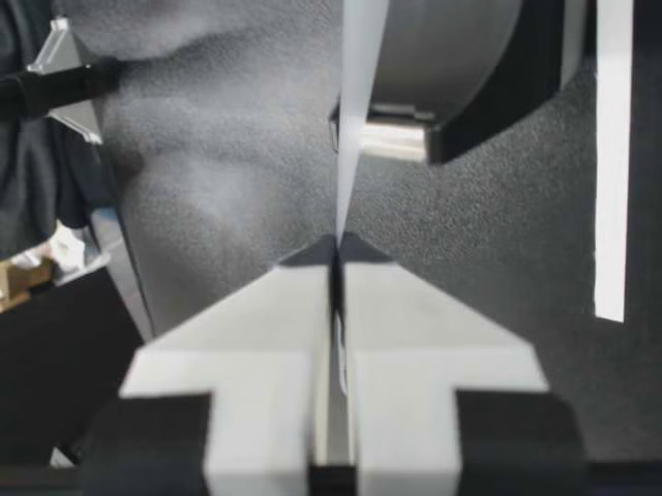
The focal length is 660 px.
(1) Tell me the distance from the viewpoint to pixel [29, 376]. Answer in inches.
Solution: approximately 54.2 in
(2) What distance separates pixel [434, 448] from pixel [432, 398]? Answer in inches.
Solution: approximately 0.2 in
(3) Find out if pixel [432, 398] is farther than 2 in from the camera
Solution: yes
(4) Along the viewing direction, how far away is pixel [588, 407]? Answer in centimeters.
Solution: approximately 22.3 cm
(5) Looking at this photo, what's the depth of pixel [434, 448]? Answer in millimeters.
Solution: approximately 57 mm
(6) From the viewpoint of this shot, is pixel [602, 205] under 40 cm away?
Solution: yes
